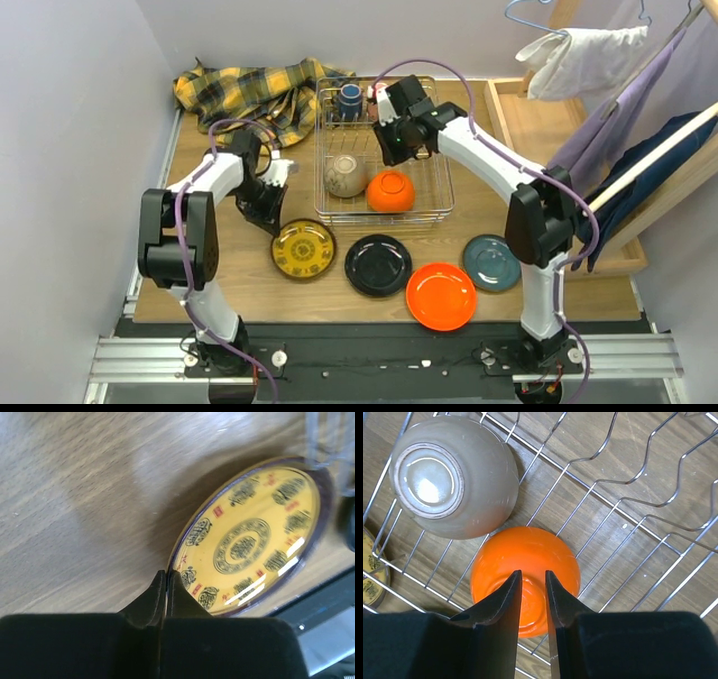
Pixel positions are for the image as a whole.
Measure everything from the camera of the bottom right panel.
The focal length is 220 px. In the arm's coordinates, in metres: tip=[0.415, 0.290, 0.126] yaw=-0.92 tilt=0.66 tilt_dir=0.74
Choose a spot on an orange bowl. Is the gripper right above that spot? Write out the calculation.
Orange bowl: pixel (530, 556)
Going straight down, the gripper lands at: (538, 559)
Gap right in the picture ≈ -0.007 m
Gap up in the picture ≈ 0.002 m
Picture right, in the arm's axes = (cos(yaw), sin(yaw)) = (cos(-0.92), sin(-0.92)) = (0.606, -0.796)
Picture up, in the arm's axes = (-sin(yaw), cos(yaw)) = (0.796, 0.606)
Move = gap right × picture right + gap up × picture up = -0.007 × (0.606, -0.796) + 0.002 × (0.796, 0.606) = (-0.003, 0.007) m
Target = tip + move = (0.415, 0.290) + (-0.003, 0.007) = (0.412, 0.297) m
Distance to move = √((-0.003)² + 0.007²) = 0.008 m
Lined up (within 0.02 m)? 0.008 < 0.02, so yes
